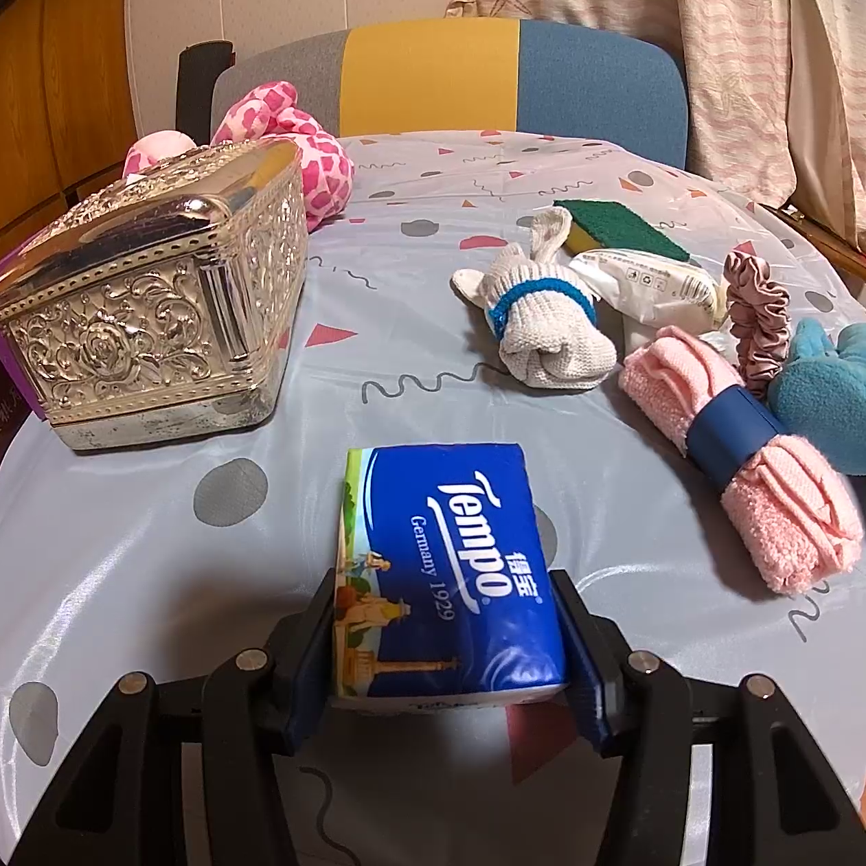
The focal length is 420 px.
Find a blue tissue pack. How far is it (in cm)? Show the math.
Position in the image: (448, 572)
Edges: (336, 580), (548, 571)
Span in the image = √((548 − 336)² + (580 − 571)²) = 212 px
Actual span ≈ 5.1 cm
Depth = focal length × actual span / span in the image = 420 × 5.1 / 212 = 10.1 cm
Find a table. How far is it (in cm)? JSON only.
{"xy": [111, 572], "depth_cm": 11.6}
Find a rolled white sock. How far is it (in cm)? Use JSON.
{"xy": [544, 325], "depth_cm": 15.2}
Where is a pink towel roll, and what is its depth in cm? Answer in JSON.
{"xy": [755, 465], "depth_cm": 11.7}
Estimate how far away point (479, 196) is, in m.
0.384
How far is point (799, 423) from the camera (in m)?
0.121
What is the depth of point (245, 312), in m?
0.127
